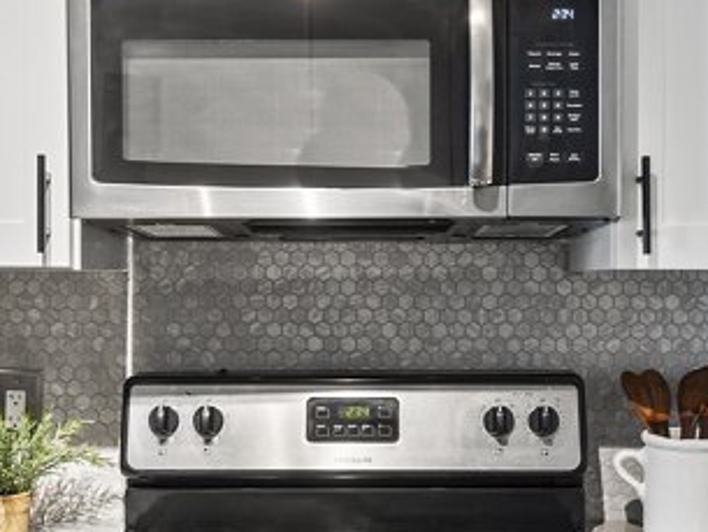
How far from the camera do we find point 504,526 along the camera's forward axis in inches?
60.3

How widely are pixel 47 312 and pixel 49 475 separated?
11.7 inches

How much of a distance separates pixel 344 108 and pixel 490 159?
8.5 inches

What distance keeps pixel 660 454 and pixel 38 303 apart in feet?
3.70

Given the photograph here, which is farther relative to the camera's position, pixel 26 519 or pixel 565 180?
pixel 26 519

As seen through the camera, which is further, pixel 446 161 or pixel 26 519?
pixel 26 519

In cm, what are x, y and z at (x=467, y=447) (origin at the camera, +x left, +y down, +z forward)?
(-19, 31, 153)

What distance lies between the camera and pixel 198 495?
1.56 meters

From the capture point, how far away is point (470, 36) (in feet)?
4.11

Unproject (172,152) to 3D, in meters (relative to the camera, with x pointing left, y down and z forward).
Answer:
(0.25, -0.16, 1.28)

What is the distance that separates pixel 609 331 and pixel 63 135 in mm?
987

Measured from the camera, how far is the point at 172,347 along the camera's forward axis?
1670 millimetres

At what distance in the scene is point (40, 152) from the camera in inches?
52.8

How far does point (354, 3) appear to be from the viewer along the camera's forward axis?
1.28 metres

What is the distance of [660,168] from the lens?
132cm

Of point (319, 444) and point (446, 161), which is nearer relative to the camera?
point (446, 161)

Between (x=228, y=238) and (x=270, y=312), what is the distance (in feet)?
0.51

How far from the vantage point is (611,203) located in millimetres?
1263

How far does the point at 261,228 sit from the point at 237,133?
241 mm

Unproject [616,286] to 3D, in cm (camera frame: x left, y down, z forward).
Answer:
(-48, 4, 164)

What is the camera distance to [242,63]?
1.28 meters
